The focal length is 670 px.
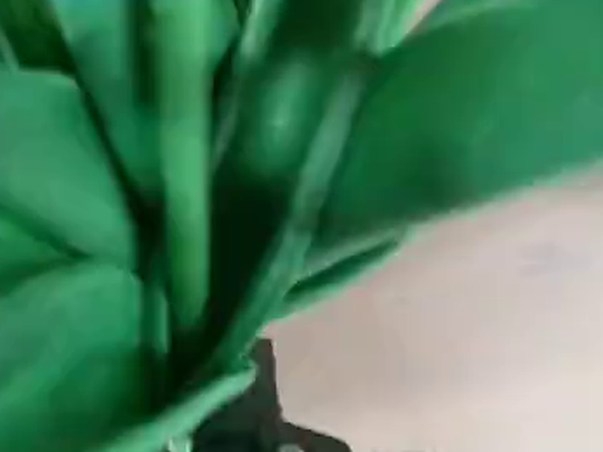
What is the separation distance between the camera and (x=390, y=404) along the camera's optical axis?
43.6 centimetres

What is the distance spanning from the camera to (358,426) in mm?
441

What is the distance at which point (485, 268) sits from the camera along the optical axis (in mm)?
403

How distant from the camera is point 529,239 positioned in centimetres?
39.9

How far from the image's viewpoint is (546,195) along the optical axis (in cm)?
38.9

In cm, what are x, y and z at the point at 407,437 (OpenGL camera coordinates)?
(6.6, -13.3, -44.9)

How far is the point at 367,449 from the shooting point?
0.45 meters

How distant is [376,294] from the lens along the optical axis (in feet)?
1.32

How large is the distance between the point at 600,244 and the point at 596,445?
14.8cm

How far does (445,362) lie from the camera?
16.84 inches

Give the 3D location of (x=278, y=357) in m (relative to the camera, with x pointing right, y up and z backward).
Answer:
(-0.015, -0.078, -0.412)

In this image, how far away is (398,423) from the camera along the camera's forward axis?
1.455ft

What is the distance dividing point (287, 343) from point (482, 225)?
0.432ft

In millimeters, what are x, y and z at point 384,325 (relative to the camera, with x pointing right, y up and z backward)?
(48, -58, -412)
